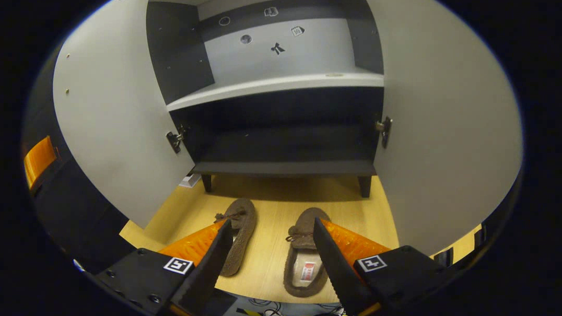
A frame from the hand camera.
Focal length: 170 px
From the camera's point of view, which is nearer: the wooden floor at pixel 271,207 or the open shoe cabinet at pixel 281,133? The wooden floor
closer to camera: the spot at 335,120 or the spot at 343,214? The spot at 343,214
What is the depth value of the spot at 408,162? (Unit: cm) 17.7 cm
